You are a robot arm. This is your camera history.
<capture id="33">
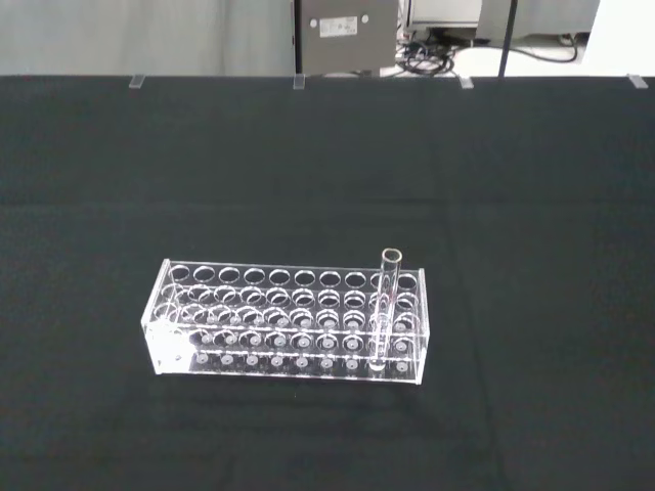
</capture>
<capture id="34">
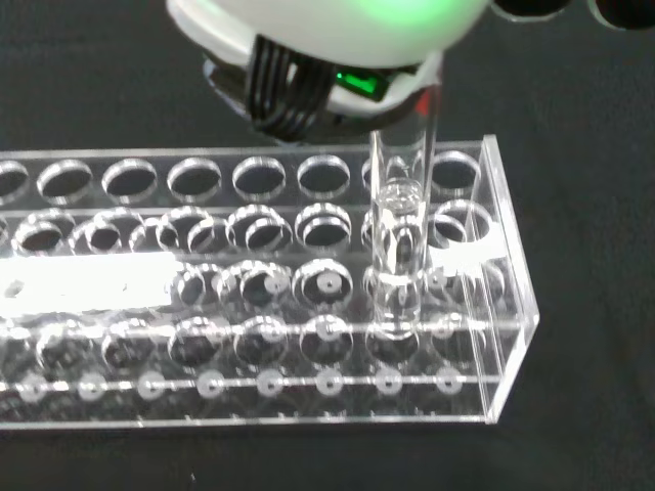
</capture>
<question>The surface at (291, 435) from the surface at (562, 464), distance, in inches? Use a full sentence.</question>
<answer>From the surface at (291, 435) to the surface at (562, 464) it is 4.0 in.</answer>
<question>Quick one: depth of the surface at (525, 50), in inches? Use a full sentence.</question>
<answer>The distance between the lens and the surface at (525, 50) is 15.5 in.</answer>
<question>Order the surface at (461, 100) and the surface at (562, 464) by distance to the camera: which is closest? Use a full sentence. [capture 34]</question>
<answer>In the comparison between the surface at (461, 100) and the surface at (562, 464), the closer to the camera is the surface at (562, 464).</answer>
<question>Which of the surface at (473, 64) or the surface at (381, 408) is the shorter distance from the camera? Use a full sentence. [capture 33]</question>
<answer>Weighing the surface at (473, 64) against the surface at (381, 408) for camera distance, the nearer is the surface at (381, 408).</answer>
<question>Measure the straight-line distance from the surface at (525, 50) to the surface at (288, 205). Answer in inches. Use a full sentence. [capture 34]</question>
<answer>The surface at (525, 50) and the surface at (288, 205) are 9.3 in apart.</answer>
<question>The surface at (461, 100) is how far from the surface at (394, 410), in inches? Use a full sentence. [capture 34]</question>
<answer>The distance of the surface at (394, 410) from the surface at (461, 100) is about 7.7 in.</answer>
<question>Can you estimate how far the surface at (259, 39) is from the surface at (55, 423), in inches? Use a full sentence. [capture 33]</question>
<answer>Measured in 3D, the distance from the surface at (55, 423) to the surface at (259, 39) is 55.8 in.</answer>
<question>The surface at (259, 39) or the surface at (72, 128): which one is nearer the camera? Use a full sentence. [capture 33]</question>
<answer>Weighing the surface at (259, 39) against the surface at (72, 128) for camera distance, the nearer is the surface at (72, 128).</answer>
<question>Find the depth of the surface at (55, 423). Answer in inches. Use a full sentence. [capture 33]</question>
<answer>By my estimate, the surface at (55, 423) is 21.6 in from the camera.</answer>
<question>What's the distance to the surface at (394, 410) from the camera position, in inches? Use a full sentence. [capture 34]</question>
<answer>By my estimate, the surface at (394, 410) is 9.6 in from the camera.</answer>
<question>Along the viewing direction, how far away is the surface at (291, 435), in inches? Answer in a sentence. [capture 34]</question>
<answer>The distance between the camera and the surface at (291, 435) comes out to 9.5 in.</answer>
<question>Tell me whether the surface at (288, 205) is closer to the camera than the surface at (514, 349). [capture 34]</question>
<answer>Nope</answer>
